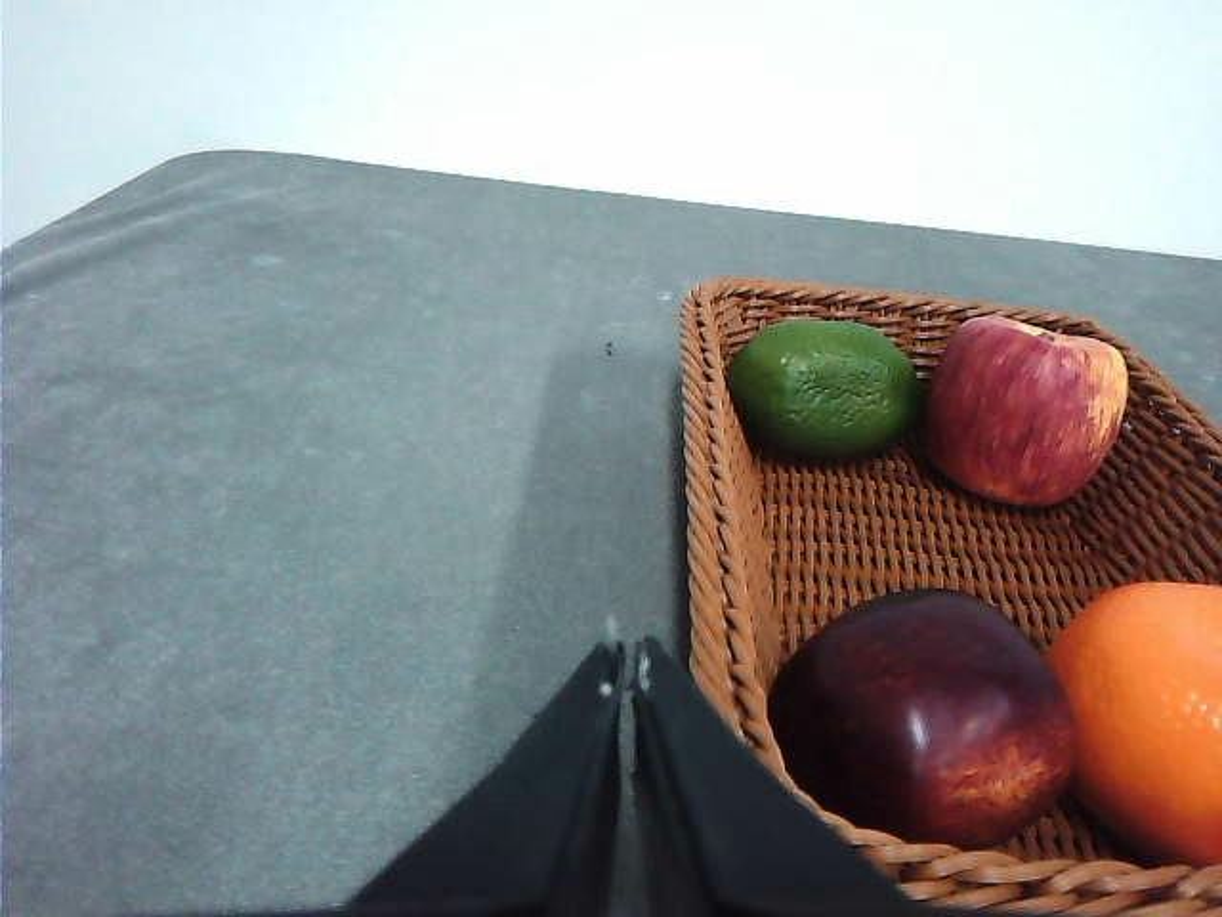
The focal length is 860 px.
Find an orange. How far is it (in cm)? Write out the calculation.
Position in the image: (1135, 660)
Opposite edges: (1135, 583), (1135, 847)
Apparent size = 847 - 583 = 264 px
Physical size ~ 6.8 cm
Depth = focal length * physical size / apparent size = 860 * 6.8 / 264 = 22.2 cm
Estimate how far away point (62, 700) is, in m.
0.244
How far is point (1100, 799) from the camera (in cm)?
21.4
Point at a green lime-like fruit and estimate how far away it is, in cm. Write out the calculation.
Position in the image: (825, 390)
Opposite edges: (823, 321), (823, 457)
Apparent size = 457 - 321 = 136 px
Physical size ~ 5.5 cm
Depth = focal length * physical size / apparent size = 860 * 5.5 / 136 = 34.8 cm
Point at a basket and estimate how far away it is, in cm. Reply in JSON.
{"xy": [795, 539], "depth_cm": 32.4}
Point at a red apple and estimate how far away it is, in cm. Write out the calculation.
Position in the image: (1024, 411)
Opposite edges: (1001, 502), (1044, 329)
Apparent size = sqrt((1044 - 1001)**2 + (502 - 329)**2) = 178 px
Physical size ~ 6.7 cm
Depth = focal length * physical size / apparent size = 860 * 6.7 / 178 = 32.4 cm
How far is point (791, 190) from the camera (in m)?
0.722
